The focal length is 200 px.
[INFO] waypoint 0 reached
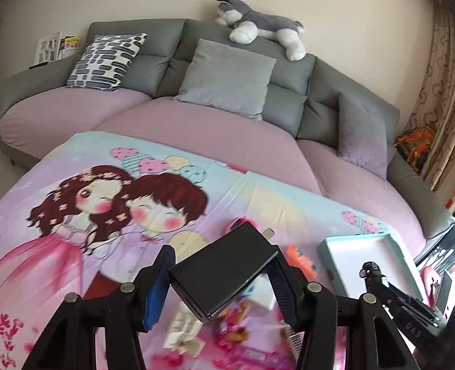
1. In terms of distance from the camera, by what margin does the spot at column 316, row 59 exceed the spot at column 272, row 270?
0.860 m
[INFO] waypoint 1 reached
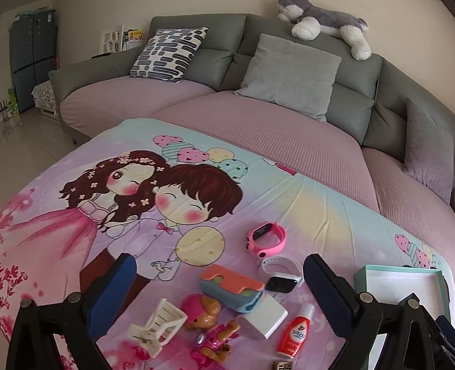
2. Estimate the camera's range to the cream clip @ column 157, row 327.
0.132 m
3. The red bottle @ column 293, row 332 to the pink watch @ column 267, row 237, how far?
0.142 m
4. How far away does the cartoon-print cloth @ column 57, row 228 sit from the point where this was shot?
0.216 m
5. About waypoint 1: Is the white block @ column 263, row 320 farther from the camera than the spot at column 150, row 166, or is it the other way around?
the spot at column 150, row 166
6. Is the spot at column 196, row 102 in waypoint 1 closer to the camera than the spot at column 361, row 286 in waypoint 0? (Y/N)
N
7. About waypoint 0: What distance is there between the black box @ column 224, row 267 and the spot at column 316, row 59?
1.319 m
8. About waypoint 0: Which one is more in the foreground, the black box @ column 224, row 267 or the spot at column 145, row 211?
the black box @ column 224, row 267
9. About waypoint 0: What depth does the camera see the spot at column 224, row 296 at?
0.076 m
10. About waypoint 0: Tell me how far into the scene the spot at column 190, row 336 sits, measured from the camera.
0.142 m
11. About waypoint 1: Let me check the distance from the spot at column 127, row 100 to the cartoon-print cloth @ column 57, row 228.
0.647 m
